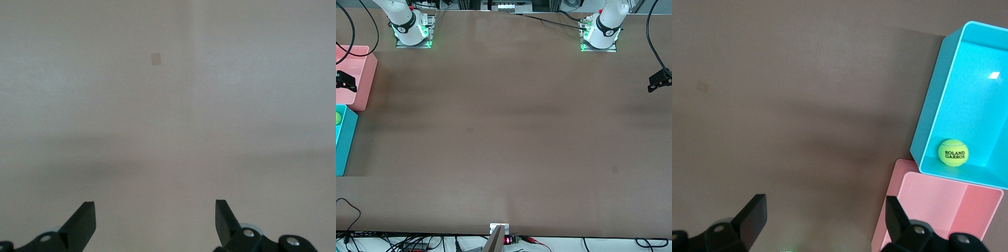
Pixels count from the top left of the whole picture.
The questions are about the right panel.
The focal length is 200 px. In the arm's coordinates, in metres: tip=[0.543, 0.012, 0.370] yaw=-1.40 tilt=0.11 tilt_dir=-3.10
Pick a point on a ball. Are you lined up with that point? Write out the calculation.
Ball: pixel (954, 152)
Going straight down, the gripper lands at: (837, 118)
Error right in the image ≈ 0.283 m
Error up in the image ≈ -0.076 m
Image right, in the arm's axes = (cos(yaw), sin(yaw)) = (cos(-1.40), sin(-1.40)) = (0.170, -0.985)
Image up, in the arm's axes = (-sin(yaw), cos(yaw)) = (0.985, 0.170)
Move = error right × image right + error up × image up = 0.283 × (0.170, -0.985) + (-0.076) × (0.985, 0.170) = (-0.027, -0.292) m
Goal = tip + move = (0.543, 0.012) + (-0.027, -0.292) = (0.516, -0.280) m
Length of the move = √((-0.027)² + (-0.292)²) = 0.293 m
Lined up (within 0.02 m)? 0.293 ≥ 0.02, so no
